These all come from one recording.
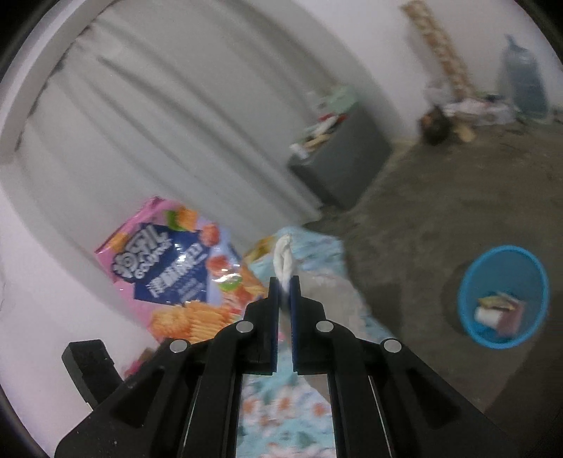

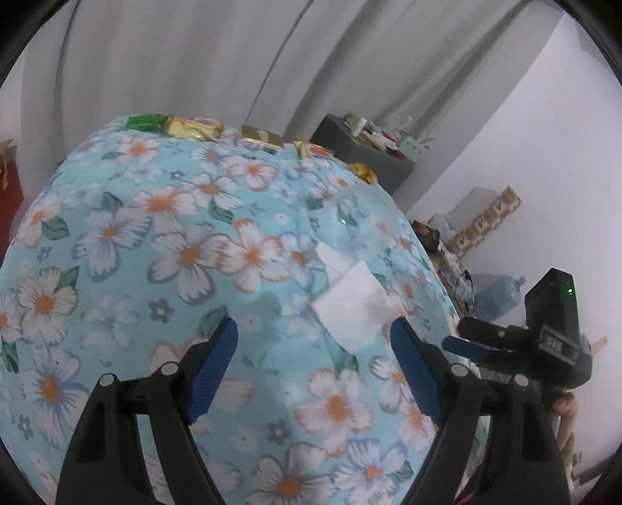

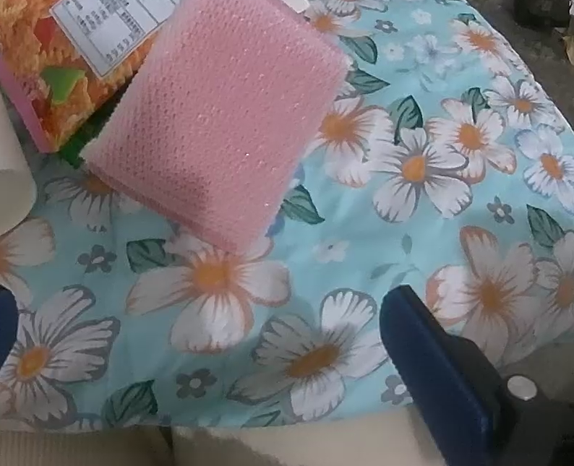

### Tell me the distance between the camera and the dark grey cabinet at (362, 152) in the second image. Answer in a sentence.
The distance between the lens and the dark grey cabinet at (362, 152) in the second image is 1064 millimeters.

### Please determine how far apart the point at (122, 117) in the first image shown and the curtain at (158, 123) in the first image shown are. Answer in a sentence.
The point at (122, 117) in the first image shown and the curtain at (158, 123) in the first image shown sit about 251 millimeters from each other.

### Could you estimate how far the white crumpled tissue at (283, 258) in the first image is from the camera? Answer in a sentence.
Seen from the camera, the white crumpled tissue at (283, 258) in the first image lies at a depth of 131 millimeters.

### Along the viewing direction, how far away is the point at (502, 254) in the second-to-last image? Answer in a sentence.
Measured from the camera, the point at (502, 254) in the second-to-last image is 1389 millimeters away.

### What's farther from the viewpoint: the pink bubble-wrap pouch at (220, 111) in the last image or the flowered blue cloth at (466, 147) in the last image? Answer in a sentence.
Of the pink bubble-wrap pouch at (220, 111) in the last image and the flowered blue cloth at (466, 147) in the last image, the one with the larger depth is the flowered blue cloth.

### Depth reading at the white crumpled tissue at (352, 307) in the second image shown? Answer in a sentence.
Measured from the camera, the white crumpled tissue at (352, 307) in the second image shown is 230 millimeters away.

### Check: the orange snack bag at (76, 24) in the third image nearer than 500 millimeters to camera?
yes

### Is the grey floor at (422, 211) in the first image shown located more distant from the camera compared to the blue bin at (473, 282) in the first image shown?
yes

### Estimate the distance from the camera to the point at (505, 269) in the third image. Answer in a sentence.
Judging by eye, the point at (505, 269) in the third image is 215 millimeters from the camera.

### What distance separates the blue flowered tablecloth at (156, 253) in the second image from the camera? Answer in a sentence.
The blue flowered tablecloth at (156, 253) in the second image lies at roughly 163 millimeters from the camera.

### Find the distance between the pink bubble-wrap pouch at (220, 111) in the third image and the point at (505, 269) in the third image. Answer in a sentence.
The straight-line distance between the pink bubble-wrap pouch at (220, 111) in the third image and the point at (505, 269) in the third image is 164 millimeters.

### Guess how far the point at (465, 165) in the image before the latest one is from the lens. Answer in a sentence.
Measured from the camera, the point at (465, 165) in the image before the latest one is 1289 millimeters away.

